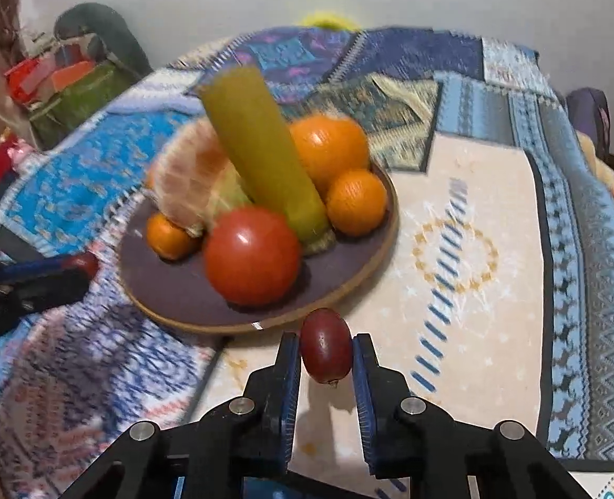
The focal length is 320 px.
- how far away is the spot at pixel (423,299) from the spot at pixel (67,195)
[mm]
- 368 millimetres
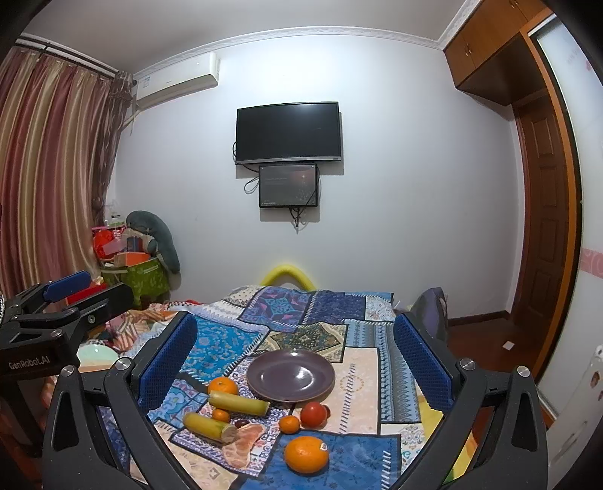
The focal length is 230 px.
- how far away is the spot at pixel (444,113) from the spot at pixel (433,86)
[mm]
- 255 millimetres
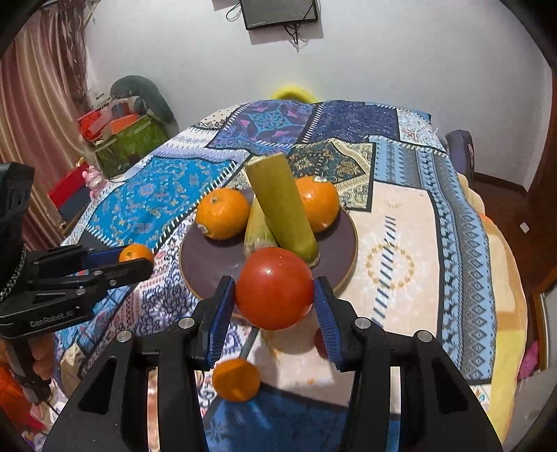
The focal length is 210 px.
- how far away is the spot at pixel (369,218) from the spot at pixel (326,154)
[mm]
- 163 millimetres
